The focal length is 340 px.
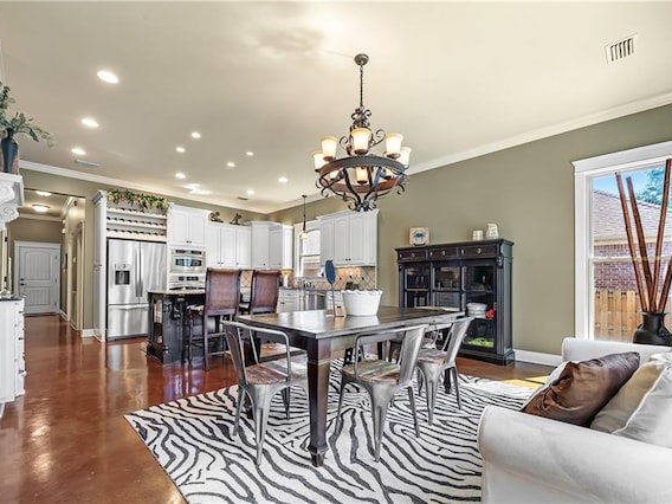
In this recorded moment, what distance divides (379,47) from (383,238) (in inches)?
152

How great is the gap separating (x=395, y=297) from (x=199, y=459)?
14.3 feet

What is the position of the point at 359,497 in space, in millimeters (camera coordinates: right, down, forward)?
(117, 1251, 1740)

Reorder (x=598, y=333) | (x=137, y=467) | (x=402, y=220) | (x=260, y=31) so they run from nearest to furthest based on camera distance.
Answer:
1. (x=137, y=467)
2. (x=260, y=31)
3. (x=598, y=333)
4. (x=402, y=220)

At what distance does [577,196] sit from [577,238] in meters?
0.49

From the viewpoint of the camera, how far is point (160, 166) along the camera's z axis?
5788mm

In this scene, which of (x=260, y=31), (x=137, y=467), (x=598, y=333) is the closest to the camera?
(x=137, y=467)

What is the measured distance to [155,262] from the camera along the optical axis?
6710 millimetres

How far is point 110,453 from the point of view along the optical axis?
7.14 ft

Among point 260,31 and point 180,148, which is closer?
point 260,31

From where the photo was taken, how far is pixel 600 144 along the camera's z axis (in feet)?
13.0

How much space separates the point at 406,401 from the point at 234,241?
6189mm

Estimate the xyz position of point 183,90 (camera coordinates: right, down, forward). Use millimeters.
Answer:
(-1524, -1617, 3412)

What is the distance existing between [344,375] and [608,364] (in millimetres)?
1505

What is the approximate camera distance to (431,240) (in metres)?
5.54

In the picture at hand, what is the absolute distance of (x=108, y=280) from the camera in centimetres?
613

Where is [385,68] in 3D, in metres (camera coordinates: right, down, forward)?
(0.43, -1.63, 3.03)

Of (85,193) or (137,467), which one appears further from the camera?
(85,193)

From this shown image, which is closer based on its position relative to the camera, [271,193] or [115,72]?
[115,72]

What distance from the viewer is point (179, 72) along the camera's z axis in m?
3.12

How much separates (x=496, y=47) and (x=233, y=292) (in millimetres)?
3929

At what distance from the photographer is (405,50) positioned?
2790 mm

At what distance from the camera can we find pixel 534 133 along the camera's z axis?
4.42 meters
